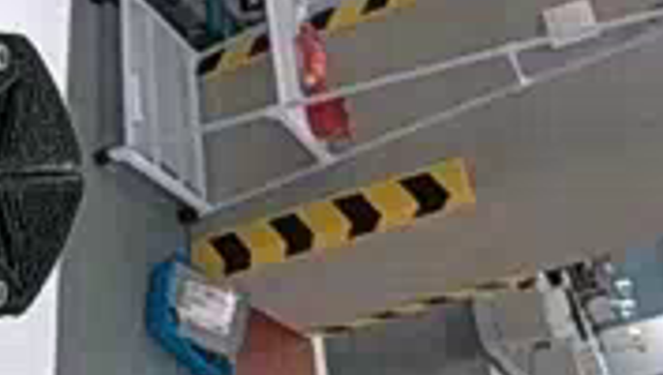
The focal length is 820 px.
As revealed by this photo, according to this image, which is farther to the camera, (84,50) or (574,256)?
(574,256)

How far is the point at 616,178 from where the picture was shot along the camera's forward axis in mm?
2138

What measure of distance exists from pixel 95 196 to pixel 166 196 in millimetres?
354

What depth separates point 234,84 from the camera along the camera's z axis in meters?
2.465

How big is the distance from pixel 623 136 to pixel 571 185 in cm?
22.1

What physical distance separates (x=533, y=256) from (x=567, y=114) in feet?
2.217

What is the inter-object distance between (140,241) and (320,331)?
1.040 metres

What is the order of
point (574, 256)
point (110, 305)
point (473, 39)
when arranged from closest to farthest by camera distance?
point (110, 305) < point (473, 39) < point (574, 256)

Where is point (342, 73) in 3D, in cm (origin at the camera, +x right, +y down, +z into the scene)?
(3.4, -33.0, 233.8)

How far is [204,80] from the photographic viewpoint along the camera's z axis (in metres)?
2.514

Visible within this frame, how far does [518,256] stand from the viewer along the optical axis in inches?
99.95

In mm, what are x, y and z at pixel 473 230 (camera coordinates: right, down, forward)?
(403, 121, 2297)

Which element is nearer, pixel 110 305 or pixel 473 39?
pixel 110 305

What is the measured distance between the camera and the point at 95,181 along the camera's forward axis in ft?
6.411

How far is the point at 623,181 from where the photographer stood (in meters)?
2.159

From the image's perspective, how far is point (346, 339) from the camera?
133.78 inches

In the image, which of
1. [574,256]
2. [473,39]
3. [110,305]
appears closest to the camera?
[110,305]

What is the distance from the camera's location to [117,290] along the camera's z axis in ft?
6.272

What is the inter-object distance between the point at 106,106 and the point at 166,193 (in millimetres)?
312

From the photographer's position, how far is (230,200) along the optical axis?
2278mm

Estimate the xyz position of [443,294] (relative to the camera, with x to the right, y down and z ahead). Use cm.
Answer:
(38.1, 36.0, 275.3)

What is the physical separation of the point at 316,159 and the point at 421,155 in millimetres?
292
